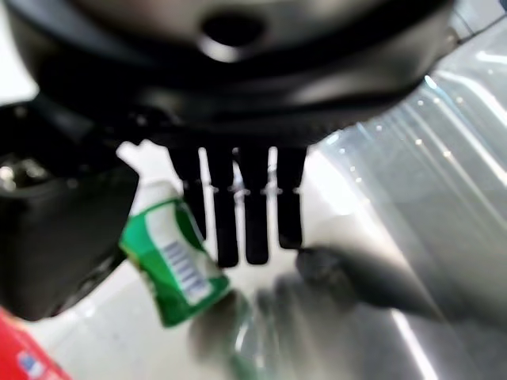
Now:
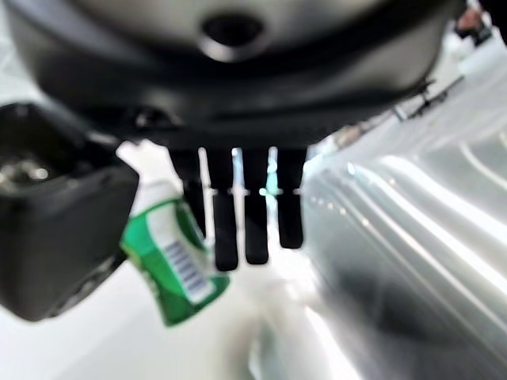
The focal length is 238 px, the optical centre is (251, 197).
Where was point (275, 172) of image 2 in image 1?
moved
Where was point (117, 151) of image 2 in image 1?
on the gripper
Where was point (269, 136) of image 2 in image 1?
on the gripper
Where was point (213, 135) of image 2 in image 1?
on the gripper
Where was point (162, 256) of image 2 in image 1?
moved
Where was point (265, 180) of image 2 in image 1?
moved
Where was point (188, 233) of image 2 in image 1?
moved
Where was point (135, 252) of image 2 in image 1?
moved
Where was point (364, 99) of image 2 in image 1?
on the gripper
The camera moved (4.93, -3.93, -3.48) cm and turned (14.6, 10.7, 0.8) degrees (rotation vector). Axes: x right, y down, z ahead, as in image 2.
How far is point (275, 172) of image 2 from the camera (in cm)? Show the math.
Same point in image 1: it moved, so can't triangulate
Depth by eye ≈ 11.7 cm
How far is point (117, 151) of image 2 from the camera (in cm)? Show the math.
Same point in image 1: it moves with the camera, so can't triangulate
Depth by eye ≈ 7.1 cm
